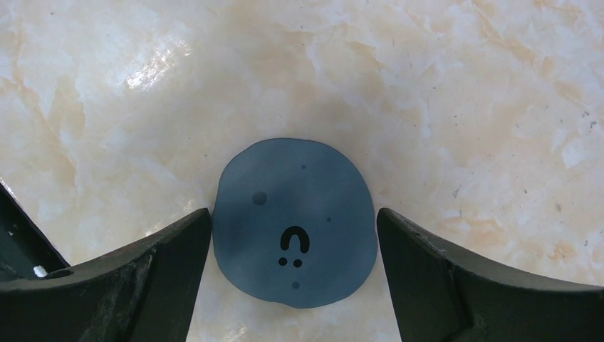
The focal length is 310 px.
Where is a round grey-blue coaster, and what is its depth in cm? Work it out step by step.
Pixel: (299, 179)
Edge pixels: (294, 139), (294, 307)
Apparent size = 307 - 139 = 168 px
Actual size ≈ 8.4 cm
Depth = focal length × actual size / apparent size = 310 × 8.4 / 168 = 15.5 cm
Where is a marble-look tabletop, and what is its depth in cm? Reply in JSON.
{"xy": [464, 85], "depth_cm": 16.2}
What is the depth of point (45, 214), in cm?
14.5
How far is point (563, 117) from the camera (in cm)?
16.8
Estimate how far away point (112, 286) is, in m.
0.070
